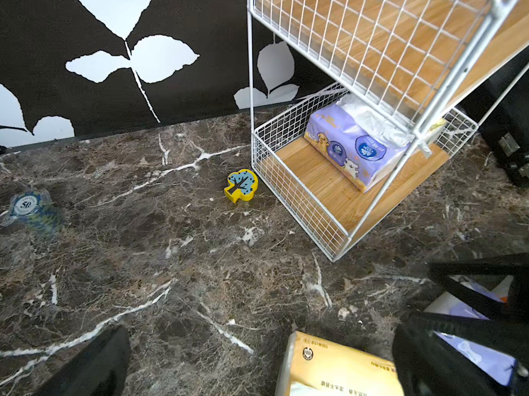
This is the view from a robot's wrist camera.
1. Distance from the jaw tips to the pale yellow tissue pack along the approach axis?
Still 8.2 centimeters.
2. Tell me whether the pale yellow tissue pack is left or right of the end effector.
I'm going with right.
